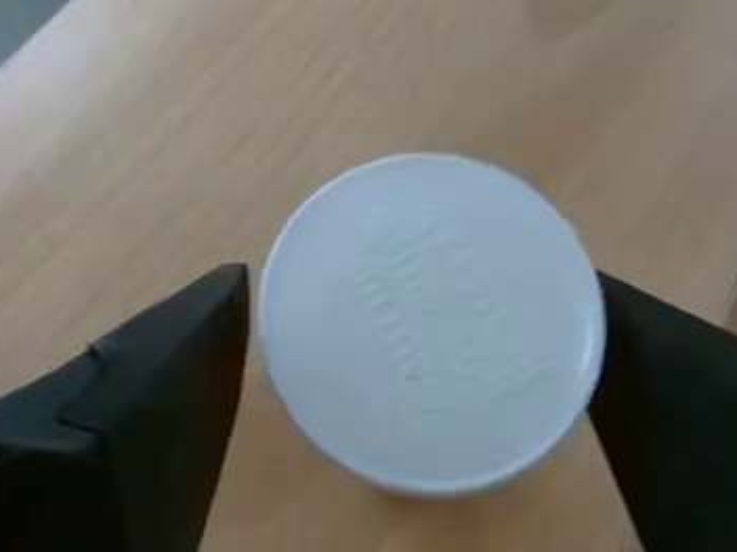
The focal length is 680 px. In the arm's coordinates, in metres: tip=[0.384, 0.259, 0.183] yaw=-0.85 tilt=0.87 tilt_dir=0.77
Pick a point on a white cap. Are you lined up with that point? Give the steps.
White cap: at (431, 347)
Spot straight below the gripper: (422, 300)
Offset right in the picture ~ 0.000 m
Offset up in the picture ~ -0.013 m
Picture right, in the arm's axes = (cos(yaw), sin(yaw)) = (cos(-0.85), sin(-0.85)) = (0.660, -0.751)
Picture up, in the arm's axes = (-sin(yaw), cos(yaw)) = (0.751, 0.660)
Move = offset right * picture right + offset up * picture up = 0.000 * (0.660, -0.751) + (-0.013) * (0.751, 0.660) = (-0.010, -0.009) m
Target = tip + move = (0.384, 0.259) + (-0.010, -0.009) = (0.374, 0.250) m
Distance to move = sqrt((-0.010)**2 + (-0.009)**2) = 0.013 m
Lined up (within 0.02 m)? 0.013 < 0.02, so yes
